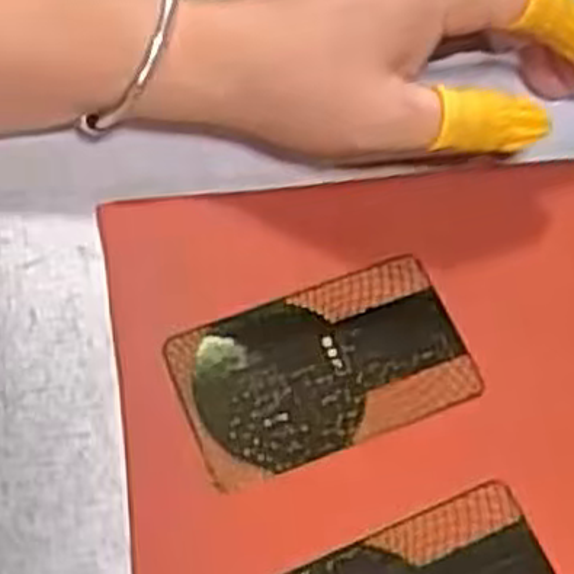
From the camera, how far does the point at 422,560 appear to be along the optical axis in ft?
1.00

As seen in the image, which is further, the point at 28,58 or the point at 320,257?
the point at 320,257

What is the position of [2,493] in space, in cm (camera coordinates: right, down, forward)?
(-8.0, 5.8, 30.3)

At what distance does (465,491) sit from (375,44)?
0.426 ft

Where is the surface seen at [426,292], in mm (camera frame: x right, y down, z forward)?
(42, 1, 335)

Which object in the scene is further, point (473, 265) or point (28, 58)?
point (473, 265)

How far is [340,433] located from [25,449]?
91mm

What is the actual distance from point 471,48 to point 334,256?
0.10 m

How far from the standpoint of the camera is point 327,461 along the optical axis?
311 mm

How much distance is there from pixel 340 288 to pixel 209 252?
42 millimetres

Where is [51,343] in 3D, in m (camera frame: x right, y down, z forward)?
(-0.071, 0.017, 0.322)

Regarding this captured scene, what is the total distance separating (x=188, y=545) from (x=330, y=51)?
0.15 metres

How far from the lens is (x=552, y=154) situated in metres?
0.37

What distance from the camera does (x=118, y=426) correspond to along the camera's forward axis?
1.031ft

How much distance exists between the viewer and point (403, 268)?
0.34 meters

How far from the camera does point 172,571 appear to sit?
0.30 metres

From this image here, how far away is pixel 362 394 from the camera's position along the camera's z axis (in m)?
0.32

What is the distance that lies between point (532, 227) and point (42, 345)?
0.16m

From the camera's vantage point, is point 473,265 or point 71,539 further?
point 473,265

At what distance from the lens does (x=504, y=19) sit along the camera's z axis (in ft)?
1.06

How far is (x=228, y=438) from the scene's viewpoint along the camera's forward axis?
0.31m
